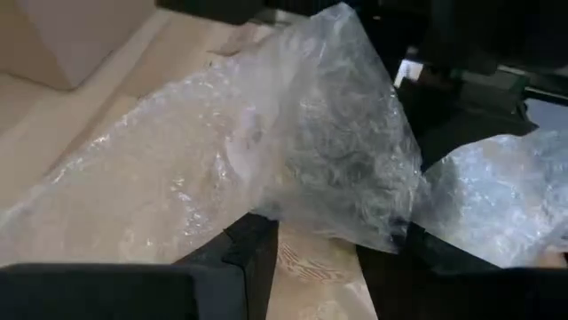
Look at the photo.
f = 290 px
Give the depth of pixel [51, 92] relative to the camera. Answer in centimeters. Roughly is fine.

The camera is 25 cm from pixel [51, 92].

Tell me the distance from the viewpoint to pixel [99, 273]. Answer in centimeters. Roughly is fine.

That's 4 cm.

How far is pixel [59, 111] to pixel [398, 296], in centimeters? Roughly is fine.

I'd say 28 cm.

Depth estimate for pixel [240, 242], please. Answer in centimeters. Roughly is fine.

Looks like 7 cm.

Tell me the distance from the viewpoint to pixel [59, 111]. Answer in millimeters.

Estimated at 237 mm.

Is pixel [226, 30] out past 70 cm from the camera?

no

